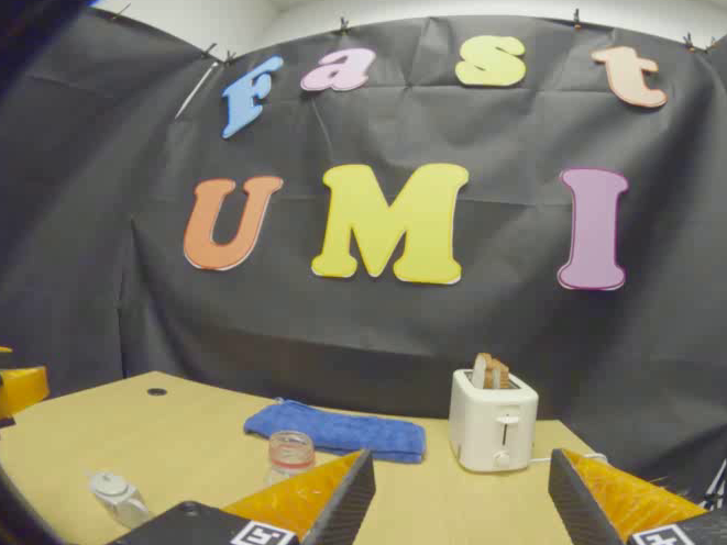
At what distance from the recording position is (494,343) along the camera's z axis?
694 millimetres

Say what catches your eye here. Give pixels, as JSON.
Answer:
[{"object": "reddish cap", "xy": [290, 453]}]

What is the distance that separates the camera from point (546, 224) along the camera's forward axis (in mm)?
661

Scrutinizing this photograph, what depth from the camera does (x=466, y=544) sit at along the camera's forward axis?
11.41 inches

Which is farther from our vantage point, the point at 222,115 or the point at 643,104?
the point at 222,115

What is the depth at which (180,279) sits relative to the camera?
0.996 m

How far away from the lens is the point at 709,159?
0.479 metres

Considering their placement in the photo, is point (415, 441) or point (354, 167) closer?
point (415, 441)

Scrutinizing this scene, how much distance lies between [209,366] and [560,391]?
0.939m

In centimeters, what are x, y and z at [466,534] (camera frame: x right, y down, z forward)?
(9.8, 36.8, 31.1)

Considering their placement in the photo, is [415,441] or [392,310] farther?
[392,310]

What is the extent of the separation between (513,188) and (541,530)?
73.8cm

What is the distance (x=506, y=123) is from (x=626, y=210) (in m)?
0.383

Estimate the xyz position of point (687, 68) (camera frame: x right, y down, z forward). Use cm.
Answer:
(81.6, -71.5, 50.6)

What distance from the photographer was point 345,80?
968 millimetres

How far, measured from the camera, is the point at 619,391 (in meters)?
0.566

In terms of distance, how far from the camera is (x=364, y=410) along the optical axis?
0.790 meters

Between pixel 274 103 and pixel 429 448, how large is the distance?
3.947 feet
